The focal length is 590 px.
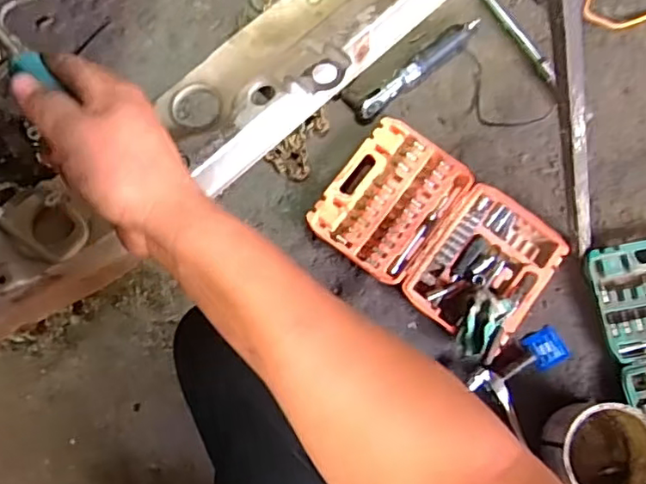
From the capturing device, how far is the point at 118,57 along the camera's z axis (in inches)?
44.73

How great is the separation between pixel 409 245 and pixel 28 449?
704 millimetres

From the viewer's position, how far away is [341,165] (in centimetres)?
105.0

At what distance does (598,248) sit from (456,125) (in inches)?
12.88

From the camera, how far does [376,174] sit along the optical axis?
103.7 cm

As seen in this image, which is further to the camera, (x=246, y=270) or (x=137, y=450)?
(x=137, y=450)

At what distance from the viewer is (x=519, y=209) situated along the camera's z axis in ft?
3.36

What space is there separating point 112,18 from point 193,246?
0.96m

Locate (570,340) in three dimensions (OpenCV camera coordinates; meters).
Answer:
(0.423, 0.171, 1.004)

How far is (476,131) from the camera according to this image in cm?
108.1

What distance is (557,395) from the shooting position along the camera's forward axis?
3.279ft

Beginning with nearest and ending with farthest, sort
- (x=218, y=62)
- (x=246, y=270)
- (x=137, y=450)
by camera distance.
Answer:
(x=246, y=270) < (x=218, y=62) < (x=137, y=450)

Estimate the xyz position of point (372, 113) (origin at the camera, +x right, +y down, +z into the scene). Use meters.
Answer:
(0.089, -0.227, 1.074)

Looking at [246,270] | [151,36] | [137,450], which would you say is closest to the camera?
[246,270]

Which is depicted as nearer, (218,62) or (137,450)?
(218,62)

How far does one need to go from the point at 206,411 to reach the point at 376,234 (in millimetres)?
561

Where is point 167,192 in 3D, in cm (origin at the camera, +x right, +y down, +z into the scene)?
(-9.3, -2.8, 35.6)

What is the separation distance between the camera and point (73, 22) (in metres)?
1.14

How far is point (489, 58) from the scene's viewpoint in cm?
112.3

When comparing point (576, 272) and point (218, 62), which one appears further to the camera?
point (576, 272)

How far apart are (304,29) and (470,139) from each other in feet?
1.95

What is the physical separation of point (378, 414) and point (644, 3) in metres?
1.14

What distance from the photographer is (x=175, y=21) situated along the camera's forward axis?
1.16 m
